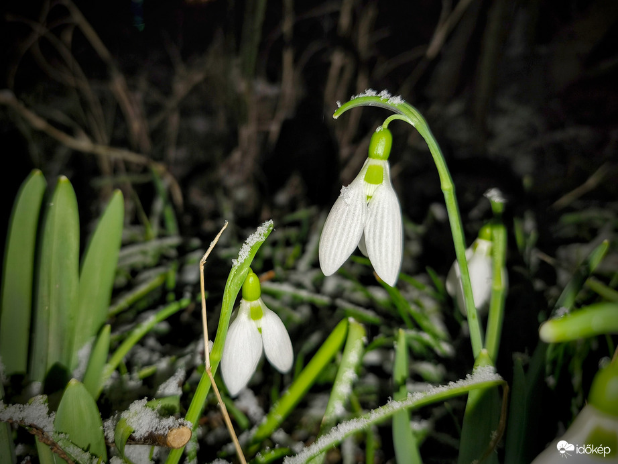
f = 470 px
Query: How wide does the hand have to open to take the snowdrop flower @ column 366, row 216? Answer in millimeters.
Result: 14 millimeters.
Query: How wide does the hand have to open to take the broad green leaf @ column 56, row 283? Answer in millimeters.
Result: 10 millimeters.
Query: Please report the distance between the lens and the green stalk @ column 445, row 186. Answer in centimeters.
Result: 9.7 centimeters.
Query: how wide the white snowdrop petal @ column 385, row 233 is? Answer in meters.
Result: 0.008 meters.
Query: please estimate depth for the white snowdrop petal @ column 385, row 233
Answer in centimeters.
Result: 9.6 centimeters.
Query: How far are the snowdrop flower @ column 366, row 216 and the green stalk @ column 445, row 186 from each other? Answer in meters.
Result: 0.017 meters.
